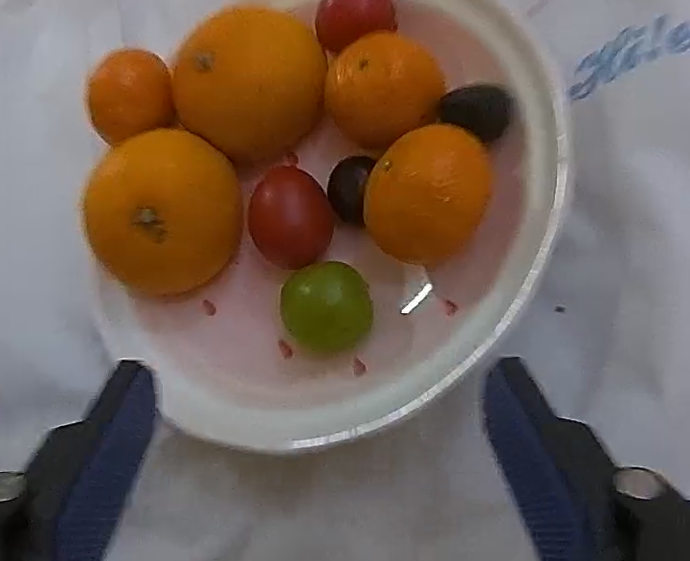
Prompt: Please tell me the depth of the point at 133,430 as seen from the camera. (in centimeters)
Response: Roughly 10 cm.

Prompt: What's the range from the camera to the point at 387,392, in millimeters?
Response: Depth: 176 mm.

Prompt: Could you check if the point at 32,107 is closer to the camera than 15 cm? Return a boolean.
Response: false

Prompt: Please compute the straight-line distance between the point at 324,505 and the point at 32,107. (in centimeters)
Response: It comes to 26 cm.

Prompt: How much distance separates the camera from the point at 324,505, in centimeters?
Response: Roughly 20 cm from the viewpoint.

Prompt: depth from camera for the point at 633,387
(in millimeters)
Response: Estimated at 152 mm.

